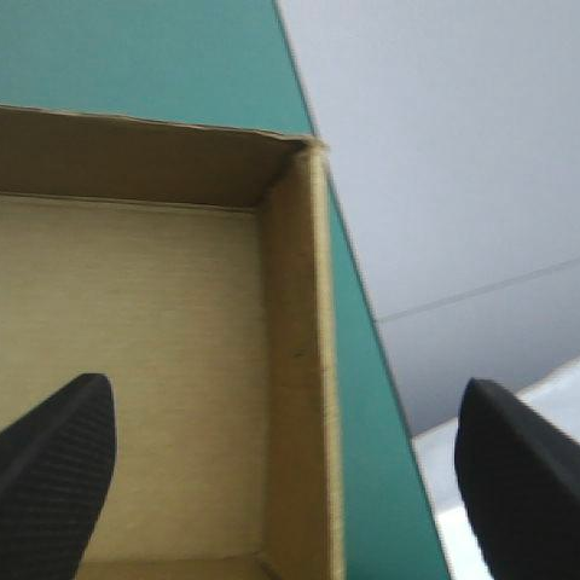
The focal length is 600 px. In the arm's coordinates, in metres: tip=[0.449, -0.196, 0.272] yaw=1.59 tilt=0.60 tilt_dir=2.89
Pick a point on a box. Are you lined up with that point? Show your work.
Box: at (151, 254)
Going straight down, the gripper lands at: (212, 400)
Offset right in the picture ≈ -0.036 m
Offset up in the picture ≈ 0.074 m
Picture right, in the arm's axes = (cos(yaw), sin(yaw)) = (cos(1.59), sin(1.59)) = (-0.019, 1.000)
Picture up, in the arm's axes = (-sin(yaw), cos(yaw)) = (-1.000, -0.019)
Move = offset right * picture right + offset up * picture up = -0.036 * (-0.019, 1.000) + 0.074 * (-1.000, -0.019) = (-0.073, -0.037) m
New position = tip + move = (0.449, -0.196) + (-0.073, -0.037) = (0.376, -0.233) m
Length of the move = sqrt((-0.073)^2 + (-0.037)^2) = 0.082 m
Lined up (within 0.02 m)? 0.082 >= 0.02, so no
